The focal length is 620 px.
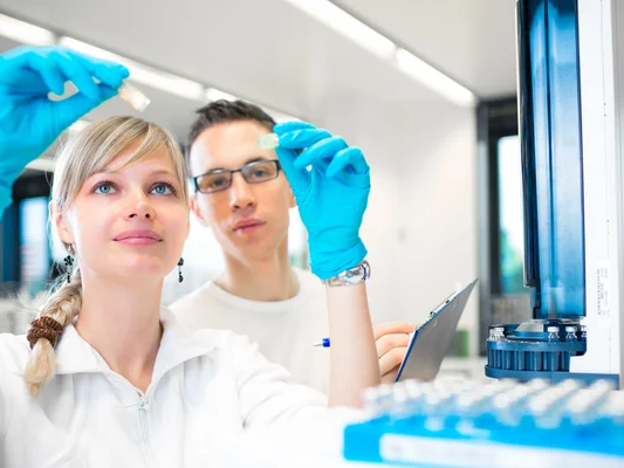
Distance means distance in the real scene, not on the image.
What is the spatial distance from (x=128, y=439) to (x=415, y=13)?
2.99 meters

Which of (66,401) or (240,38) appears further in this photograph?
(240,38)

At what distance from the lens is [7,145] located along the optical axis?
95 cm

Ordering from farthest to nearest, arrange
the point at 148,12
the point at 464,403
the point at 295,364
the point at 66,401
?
the point at 148,12
the point at 295,364
the point at 66,401
the point at 464,403

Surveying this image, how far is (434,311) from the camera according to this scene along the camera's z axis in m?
0.93

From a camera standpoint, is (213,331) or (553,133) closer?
(553,133)

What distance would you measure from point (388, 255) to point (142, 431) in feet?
13.2

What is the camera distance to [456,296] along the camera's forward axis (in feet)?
3.32

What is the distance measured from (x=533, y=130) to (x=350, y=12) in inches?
102

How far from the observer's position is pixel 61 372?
96cm

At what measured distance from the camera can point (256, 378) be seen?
1.13 m

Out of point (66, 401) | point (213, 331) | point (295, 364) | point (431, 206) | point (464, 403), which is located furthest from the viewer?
point (431, 206)

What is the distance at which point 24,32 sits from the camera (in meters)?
3.17

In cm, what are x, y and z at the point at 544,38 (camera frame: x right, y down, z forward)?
(33, -28, 89)

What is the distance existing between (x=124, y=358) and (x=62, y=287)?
0.68 ft

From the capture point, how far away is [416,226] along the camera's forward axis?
4.90 metres

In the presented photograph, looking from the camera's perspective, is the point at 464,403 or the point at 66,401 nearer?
the point at 464,403

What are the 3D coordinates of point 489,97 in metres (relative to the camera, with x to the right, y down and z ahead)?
(1.38, -1.05, 4.81)

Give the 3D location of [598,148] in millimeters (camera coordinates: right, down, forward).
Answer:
(380, -114, 826)

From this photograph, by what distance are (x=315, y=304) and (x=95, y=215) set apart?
2.62ft

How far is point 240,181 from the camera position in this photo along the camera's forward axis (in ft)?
5.05

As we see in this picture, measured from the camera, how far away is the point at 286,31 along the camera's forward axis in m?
3.49

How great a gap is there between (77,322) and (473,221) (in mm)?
4049
